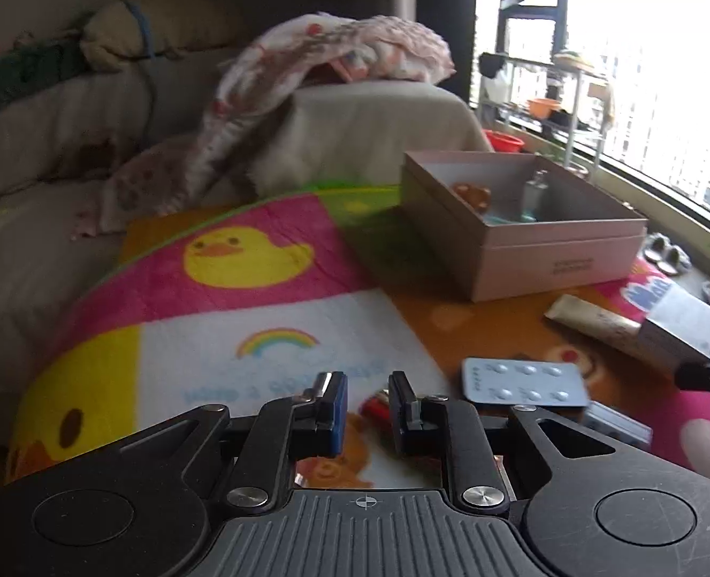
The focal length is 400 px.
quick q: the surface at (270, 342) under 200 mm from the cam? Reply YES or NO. NO.
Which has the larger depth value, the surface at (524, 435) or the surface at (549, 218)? surface at (549, 218)
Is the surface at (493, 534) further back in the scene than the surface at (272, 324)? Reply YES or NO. NO.
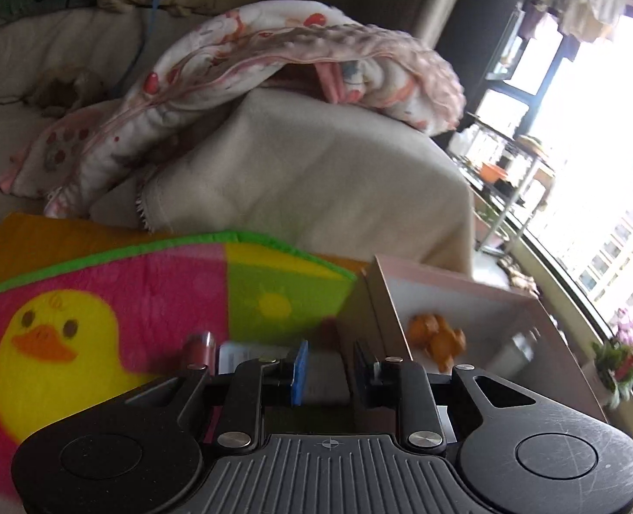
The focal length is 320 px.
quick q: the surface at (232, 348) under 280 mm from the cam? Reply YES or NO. YES.
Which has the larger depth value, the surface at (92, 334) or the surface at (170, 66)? surface at (170, 66)
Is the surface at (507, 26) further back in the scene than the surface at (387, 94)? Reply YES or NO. YES.
